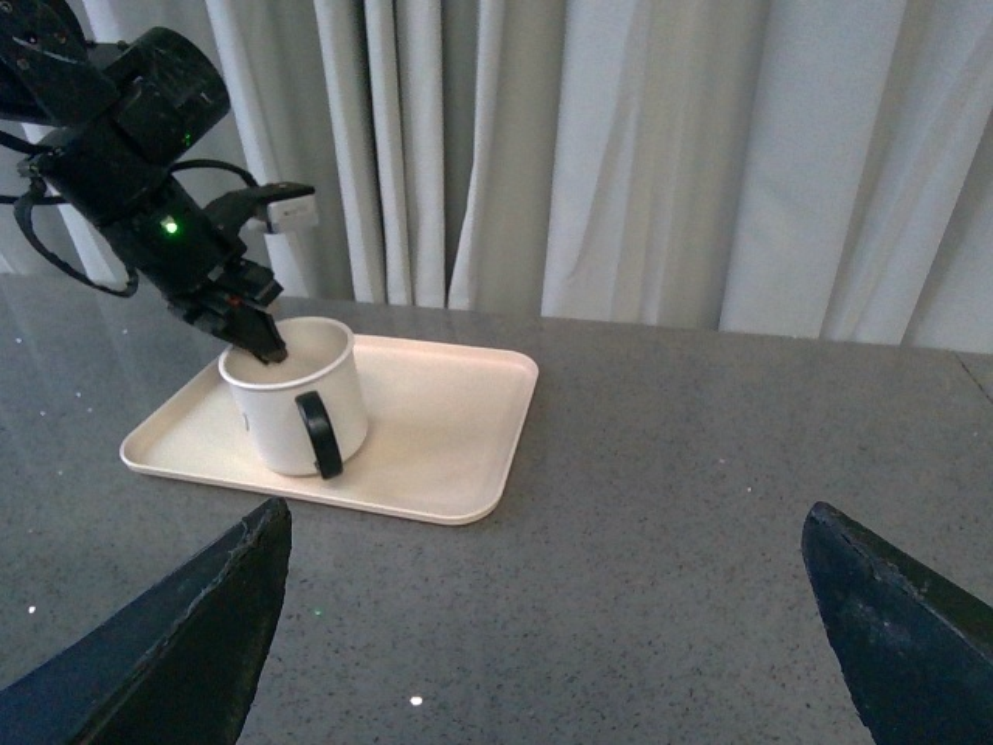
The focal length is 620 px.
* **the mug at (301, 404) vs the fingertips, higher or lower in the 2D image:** higher
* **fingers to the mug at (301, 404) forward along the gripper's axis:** 272 millimeters
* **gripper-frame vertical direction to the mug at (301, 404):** down
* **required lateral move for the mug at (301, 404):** left
